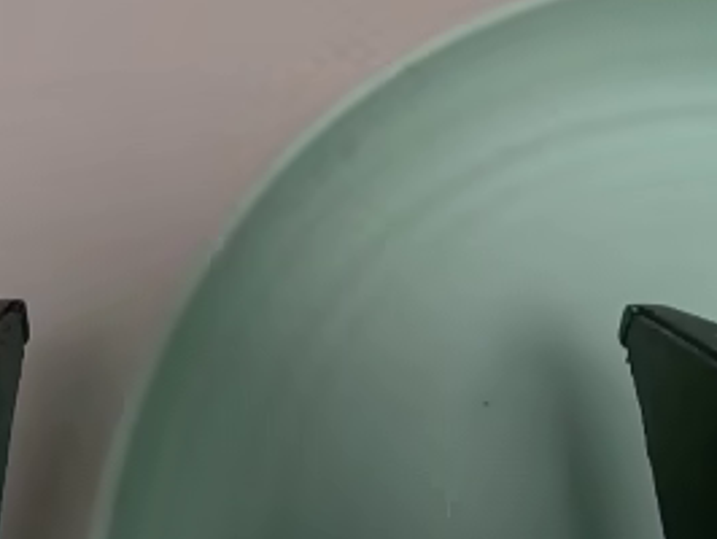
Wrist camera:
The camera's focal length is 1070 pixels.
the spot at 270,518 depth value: 15.4 centimeters
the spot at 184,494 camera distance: 15.1 centimeters
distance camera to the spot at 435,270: 17.0 centimeters
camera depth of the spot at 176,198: 17.1 centimeters
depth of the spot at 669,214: 17.7 centimeters
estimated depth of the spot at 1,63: 17.8 centimeters
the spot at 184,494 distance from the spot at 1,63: 8.3 centimeters
